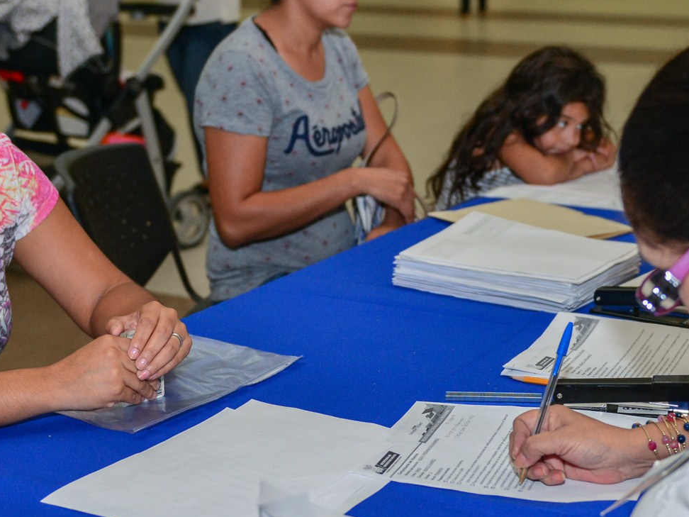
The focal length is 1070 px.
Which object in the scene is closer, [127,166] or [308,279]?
[308,279]

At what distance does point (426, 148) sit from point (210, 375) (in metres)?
4.20

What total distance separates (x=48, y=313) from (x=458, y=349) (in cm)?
234

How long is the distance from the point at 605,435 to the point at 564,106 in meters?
1.56

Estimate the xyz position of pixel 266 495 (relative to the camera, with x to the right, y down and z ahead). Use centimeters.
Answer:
(-7, 21, 93)

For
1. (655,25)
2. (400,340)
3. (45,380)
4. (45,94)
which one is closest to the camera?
(45,380)

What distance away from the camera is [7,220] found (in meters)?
1.60

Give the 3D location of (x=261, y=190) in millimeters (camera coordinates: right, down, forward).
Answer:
(-190, -155, 2450)

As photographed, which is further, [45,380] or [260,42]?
[260,42]

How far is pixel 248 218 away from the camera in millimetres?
2332

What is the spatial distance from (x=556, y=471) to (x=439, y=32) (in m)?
8.73

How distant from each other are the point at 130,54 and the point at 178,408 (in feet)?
25.6

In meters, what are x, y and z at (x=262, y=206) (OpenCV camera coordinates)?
(-0.18, -0.11, 2.32)

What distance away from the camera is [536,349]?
152 cm

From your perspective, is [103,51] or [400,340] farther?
[103,51]

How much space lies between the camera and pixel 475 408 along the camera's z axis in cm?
134

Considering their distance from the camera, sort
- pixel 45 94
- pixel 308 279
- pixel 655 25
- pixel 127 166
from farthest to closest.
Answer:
1. pixel 655 25
2. pixel 45 94
3. pixel 127 166
4. pixel 308 279

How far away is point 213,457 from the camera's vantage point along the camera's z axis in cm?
120

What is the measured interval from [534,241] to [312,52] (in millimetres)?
847

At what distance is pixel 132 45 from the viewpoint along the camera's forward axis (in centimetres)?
934

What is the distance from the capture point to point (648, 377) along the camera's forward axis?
1408 millimetres

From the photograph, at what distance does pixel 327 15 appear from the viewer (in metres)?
2.45

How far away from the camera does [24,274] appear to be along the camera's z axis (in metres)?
4.03
